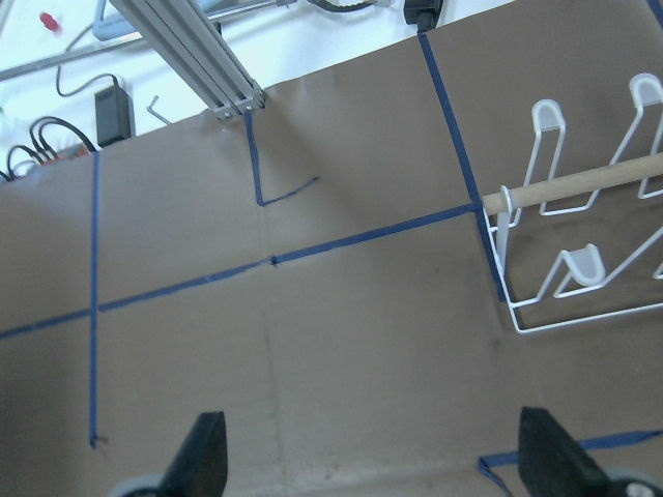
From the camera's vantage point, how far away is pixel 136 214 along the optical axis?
64.2 cm

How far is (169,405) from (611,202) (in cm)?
51.2

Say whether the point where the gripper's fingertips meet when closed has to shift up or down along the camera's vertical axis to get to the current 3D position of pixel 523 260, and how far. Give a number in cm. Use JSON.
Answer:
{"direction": "up", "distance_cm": 4.6}

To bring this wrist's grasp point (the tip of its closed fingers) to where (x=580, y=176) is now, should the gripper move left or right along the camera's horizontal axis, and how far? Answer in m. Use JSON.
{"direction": "right", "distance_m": 0.146}

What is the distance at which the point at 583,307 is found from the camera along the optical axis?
0.444 m

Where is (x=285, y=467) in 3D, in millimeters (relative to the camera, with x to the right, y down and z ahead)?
(-49, 221, 486)

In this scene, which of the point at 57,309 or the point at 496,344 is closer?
the point at 496,344

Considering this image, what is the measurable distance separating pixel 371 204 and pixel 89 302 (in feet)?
1.268

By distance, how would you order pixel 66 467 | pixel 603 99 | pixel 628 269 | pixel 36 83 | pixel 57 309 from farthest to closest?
pixel 36 83
pixel 57 309
pixel 66 467
pixel 603 99
pixel 628 269

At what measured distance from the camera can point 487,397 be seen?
17.64 inches

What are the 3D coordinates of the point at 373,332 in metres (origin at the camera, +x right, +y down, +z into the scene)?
(0.041, 0.087, 0.499)

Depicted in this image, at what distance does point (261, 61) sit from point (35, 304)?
482 mm

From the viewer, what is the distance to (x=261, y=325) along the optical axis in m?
0.539

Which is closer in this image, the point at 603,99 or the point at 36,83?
the point at 603,99

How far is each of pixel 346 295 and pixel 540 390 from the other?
208 millimetres

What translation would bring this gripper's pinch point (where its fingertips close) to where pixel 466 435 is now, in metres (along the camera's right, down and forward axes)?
(0.111, 0.115, 0.284)

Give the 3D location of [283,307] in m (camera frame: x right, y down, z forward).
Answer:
(-0.056, 0.065, 0.538)

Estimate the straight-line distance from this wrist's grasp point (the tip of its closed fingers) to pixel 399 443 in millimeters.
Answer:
330

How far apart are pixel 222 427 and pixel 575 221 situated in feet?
1.415

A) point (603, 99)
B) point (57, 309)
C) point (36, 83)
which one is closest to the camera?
point (603, 99)

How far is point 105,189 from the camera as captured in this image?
671 mm

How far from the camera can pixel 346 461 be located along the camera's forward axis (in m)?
0.469

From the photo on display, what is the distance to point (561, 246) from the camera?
0.466 meters

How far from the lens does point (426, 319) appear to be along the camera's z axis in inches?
19.13

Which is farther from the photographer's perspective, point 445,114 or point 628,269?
point 445,114

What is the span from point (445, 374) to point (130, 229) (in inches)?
17.33

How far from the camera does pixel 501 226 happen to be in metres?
0.356
